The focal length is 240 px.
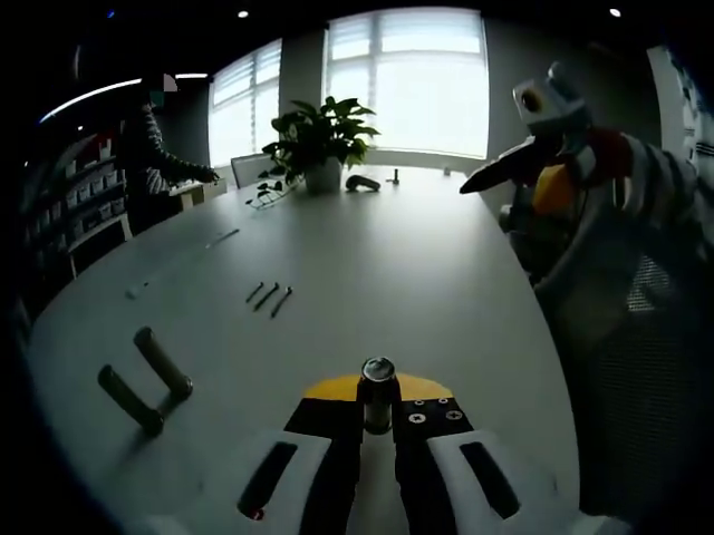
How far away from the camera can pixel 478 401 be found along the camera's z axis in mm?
146

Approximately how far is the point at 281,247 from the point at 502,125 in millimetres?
2329

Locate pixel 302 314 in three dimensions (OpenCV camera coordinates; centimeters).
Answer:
(-7.3, 4.3, 23.2)

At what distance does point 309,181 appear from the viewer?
0.77 metres

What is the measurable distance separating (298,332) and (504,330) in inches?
8.02

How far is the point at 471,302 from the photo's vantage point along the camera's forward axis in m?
0.25

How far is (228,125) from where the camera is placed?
2.67 metres

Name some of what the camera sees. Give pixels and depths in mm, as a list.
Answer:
- short metal pin (377, 390): 97 mm

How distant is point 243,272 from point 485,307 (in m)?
0.32

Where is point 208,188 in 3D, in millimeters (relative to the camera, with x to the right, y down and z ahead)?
(-2115, -1075, 2334)

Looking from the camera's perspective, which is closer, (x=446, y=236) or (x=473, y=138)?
(x=446, y=236)

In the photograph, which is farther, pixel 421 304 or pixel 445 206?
pixel 445 206

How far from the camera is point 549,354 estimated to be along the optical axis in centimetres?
17.5

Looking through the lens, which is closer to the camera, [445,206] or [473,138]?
[445,206]

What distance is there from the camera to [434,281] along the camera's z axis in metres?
0.29

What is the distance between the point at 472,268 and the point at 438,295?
0.314 feet

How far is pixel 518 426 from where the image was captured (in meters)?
0.12

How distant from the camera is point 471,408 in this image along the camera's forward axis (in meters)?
0.14
